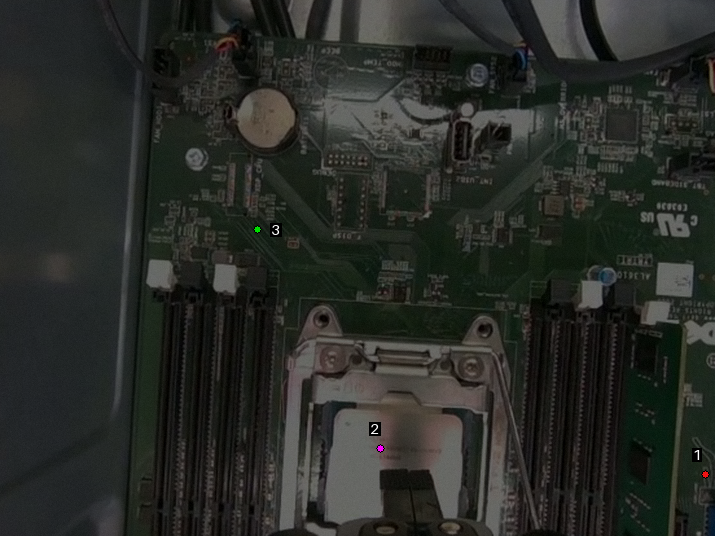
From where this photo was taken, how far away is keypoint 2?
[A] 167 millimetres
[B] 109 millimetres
A
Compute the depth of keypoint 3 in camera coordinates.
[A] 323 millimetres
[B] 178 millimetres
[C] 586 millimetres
B
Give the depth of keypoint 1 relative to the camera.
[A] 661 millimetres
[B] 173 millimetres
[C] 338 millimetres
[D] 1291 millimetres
B
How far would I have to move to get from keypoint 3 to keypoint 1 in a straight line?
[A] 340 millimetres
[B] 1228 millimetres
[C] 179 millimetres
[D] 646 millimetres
C
